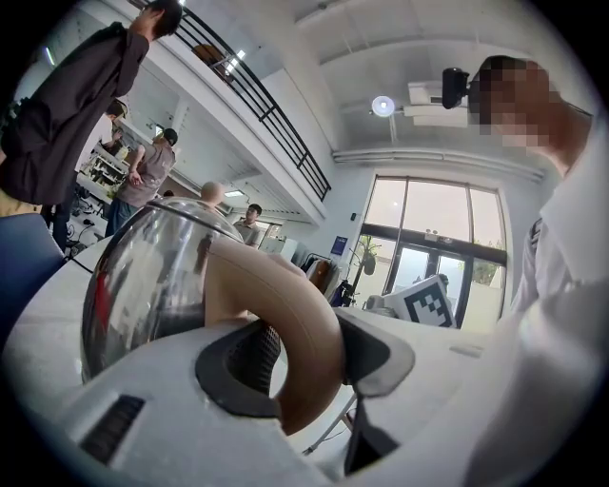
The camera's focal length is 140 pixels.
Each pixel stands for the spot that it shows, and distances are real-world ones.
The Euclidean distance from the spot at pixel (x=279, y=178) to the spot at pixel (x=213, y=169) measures 7.9 feet.
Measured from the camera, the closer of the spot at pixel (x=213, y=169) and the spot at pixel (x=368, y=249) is the spot at pixel (x=368, y=249).
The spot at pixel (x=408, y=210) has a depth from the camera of 10.0 feet.
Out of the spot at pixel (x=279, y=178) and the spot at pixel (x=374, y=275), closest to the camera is the spot at pixel (x=279, y=178).
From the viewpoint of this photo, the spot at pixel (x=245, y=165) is 9.3 feet away.
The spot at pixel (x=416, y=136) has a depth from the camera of 9.3 feet.
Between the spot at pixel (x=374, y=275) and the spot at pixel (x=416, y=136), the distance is 13.0 feet.
